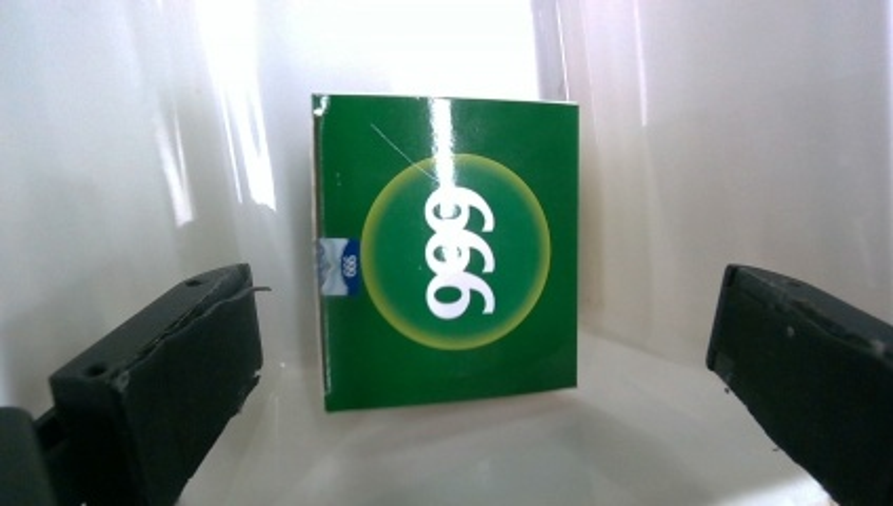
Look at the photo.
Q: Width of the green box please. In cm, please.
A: 7.6 centimetres
